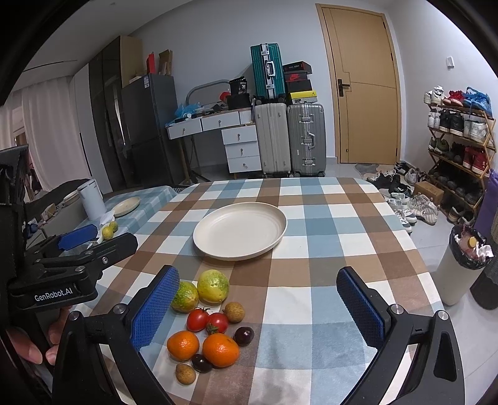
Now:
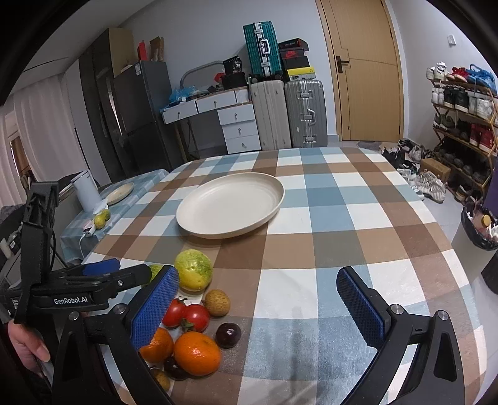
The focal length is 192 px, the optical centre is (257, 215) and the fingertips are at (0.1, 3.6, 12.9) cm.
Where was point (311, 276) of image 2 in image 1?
[307, 293]
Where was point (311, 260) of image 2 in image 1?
[307, 280]
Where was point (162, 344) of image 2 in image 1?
[192, 344]
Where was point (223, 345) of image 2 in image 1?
[240, 343]
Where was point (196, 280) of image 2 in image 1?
[218, 294]
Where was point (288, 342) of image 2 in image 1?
[289, 342]
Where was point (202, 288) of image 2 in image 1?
[221, 300]
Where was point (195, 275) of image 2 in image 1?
[217, 290]
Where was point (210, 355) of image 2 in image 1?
[232, 350]
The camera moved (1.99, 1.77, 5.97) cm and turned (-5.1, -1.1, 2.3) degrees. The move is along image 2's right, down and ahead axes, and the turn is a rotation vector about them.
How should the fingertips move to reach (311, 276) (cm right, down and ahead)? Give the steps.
In image 1: (307, 293)
Lens distortion: small
With the camera's turn undone = (307, 293) rotated by (5.1, 1.1, -2.3) degrees = (312, 272)
Parallax in y = 272 − 276 = -4 px, too small to triangulate
Estimated depth ≈ 20.1 cm
Right of the camera ≈ 6.0 cm
Down from the camera ≈ 6.8 cm
Offset = (right, down, depth) − fingertips = (6.0, 6.8, 20.1) − (0.1, 3.6, 12.9) = (5.9, 3.2, 7.2) cm
Between the fingers? no
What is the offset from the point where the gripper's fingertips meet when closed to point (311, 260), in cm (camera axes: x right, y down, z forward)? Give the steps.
In image 1: (307, 280)
Lens distortion: small
With the camera's turn undone = (307, 280) rotated by (5.1, 1.1, -2.3) degrees = (312, 260)
Parallax in x = 312 − 311 = 1 px, too small to triangulate
Estimated depth ≈ 21.9 cm
Right of the camera ≈ 6.5 cm
Down from the camera ≈ 5.4 cm
Offset = (right, down, depth) − fingertips = (6.5, 5.4, 21.9) − (0.1, 3.6, 12.9) = (6.4, 1.8, 9.0) cm
Between the fingers? no
